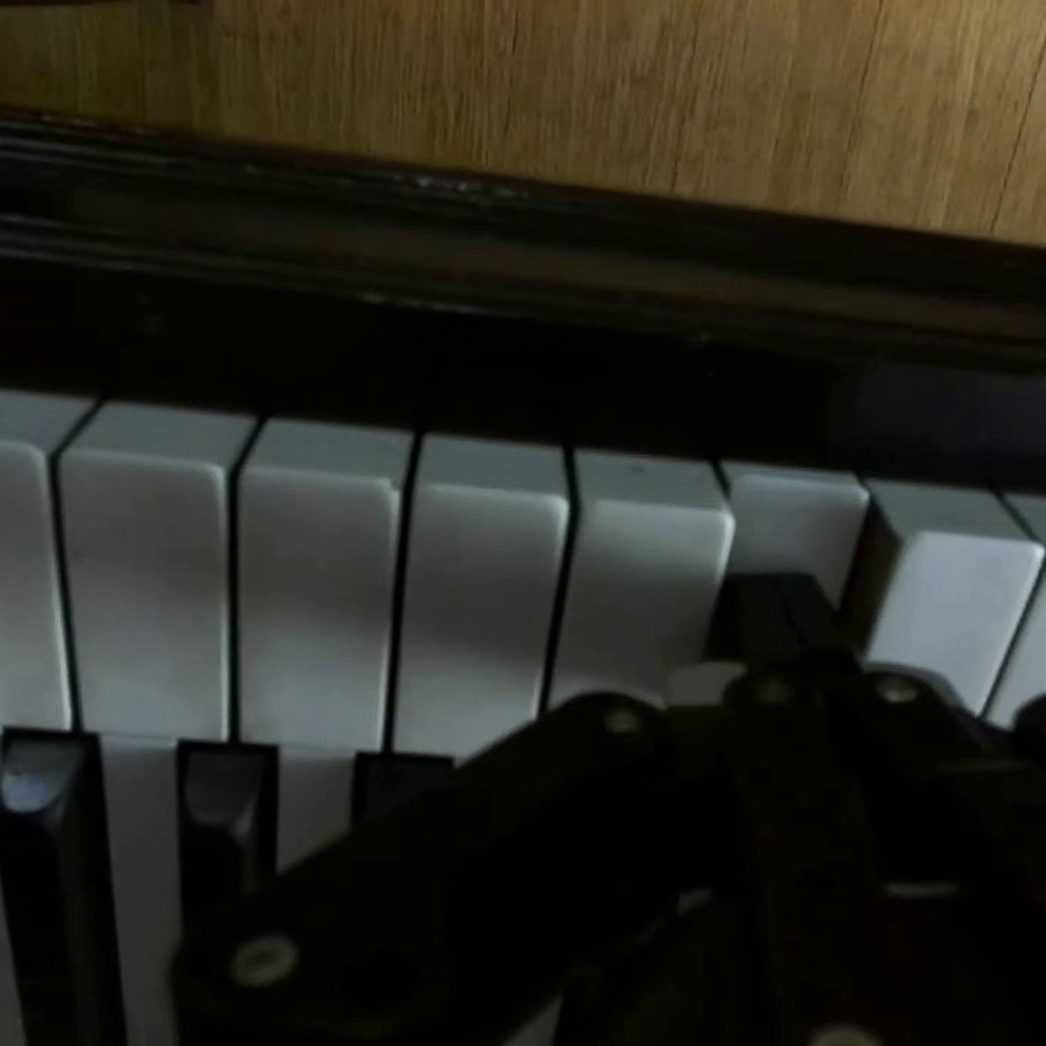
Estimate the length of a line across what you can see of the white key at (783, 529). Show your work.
Physical size ≈ 1.6 cm
Endpoints: (772, 573), (800, 469)
Size in pixels = √((800 - 772)² + (573 - 469)²) = 108 px
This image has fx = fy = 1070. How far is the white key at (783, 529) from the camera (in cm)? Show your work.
Distance from the camera = focal length · physical size / size in pixels = 1070 · 1.6 / 108 = 15.9 cm
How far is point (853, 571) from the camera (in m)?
0.16
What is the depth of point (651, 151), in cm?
82.5
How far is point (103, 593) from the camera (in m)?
0.15
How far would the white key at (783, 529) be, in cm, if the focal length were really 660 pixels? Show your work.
Distance from the camera = focal length · physical size / size in pixels = 660 · 1.6 / 108 = 9.8 cm
